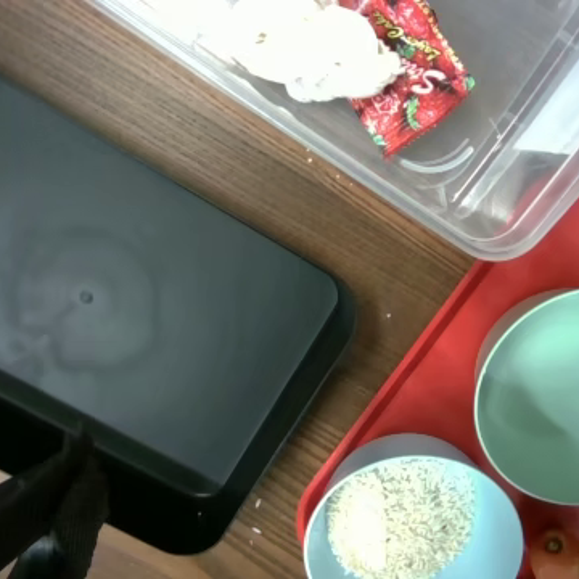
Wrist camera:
Q: if the hand moves 40 cm straight ahead, does it still fall short of the red wrapper located at [422, 97]
Write 1 for yes and 0 for no.
A: 0
Q: Tell me how much farther the gripper must advance to line up with the black tray located at [65, 303]. Report lengths in centimeters. Number only.
A: 19.2
Q: In the image from the wrist camera, what shift lines the gripper up on the red wrapper located at [422, 97] in centimeters? Number only. Use signs: + is right and up.
A: 3.4, 4.5
Q: Relative to the gripper, how far over to the left or right is the black tray located at [65, 303] in centimeters? Number only. Count right as positive.
A: -16.4
